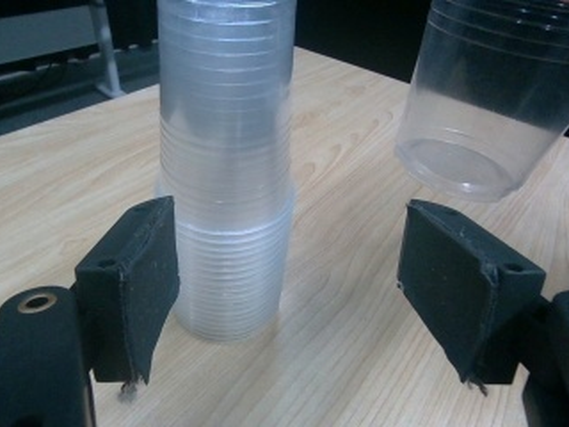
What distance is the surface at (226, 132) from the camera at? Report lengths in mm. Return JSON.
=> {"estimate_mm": 145}
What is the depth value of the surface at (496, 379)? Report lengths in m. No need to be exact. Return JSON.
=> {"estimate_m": 0.08}
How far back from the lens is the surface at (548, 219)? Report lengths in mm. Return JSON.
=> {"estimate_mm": 355}
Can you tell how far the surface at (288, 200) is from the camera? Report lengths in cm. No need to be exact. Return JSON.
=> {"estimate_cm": 19}
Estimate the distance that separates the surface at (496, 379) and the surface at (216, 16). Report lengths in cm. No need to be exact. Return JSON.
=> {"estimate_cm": 12}
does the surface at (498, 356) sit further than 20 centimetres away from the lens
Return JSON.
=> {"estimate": false}
